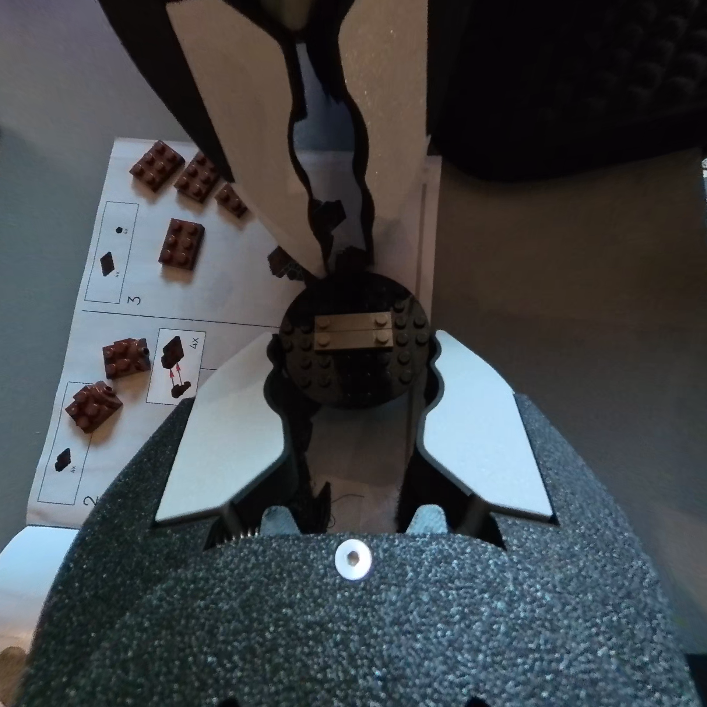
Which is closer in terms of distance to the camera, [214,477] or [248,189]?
[214,477]

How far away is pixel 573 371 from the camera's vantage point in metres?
0.143

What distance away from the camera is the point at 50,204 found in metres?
0.157

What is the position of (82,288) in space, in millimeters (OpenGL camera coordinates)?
(-138, 33, -150)

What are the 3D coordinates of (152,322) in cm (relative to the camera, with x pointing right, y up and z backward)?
(-10.0, 1.6, -14.8)

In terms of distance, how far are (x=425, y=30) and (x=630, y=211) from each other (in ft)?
0.467

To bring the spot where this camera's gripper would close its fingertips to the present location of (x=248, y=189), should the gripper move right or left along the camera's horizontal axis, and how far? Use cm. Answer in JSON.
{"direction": "left", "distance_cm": 3.7}

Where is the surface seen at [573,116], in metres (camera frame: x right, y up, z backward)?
(0.104, 0.112, -0.140)

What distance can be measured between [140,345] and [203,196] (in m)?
0.083

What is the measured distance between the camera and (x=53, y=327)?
148mm

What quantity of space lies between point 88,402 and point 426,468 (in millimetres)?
155

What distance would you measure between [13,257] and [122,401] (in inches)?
3.83

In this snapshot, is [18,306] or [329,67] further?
[18,306]

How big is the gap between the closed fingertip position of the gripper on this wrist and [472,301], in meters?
0.062

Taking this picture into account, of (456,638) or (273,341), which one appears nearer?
(456,638)

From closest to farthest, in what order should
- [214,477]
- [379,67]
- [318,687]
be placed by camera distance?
[318,687]
[214,477]
[379,67]

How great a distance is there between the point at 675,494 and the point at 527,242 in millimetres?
135

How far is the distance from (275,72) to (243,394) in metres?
0.094

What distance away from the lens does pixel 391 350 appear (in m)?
0.121

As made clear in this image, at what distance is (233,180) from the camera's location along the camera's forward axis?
10.2 centimetres

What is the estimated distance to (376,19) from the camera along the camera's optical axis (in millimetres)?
82

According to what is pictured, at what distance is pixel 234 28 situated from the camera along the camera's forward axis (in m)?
0.077

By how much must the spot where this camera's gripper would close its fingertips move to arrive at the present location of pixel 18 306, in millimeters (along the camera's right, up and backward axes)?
(-169, 15, -5)

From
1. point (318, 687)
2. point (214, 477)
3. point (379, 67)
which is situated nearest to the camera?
point (318, 687)

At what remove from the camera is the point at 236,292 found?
15.0cm

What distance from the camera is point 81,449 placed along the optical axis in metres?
0.140

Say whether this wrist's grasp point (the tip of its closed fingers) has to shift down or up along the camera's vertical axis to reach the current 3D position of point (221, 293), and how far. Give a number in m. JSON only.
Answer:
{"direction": "up", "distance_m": 0.021}
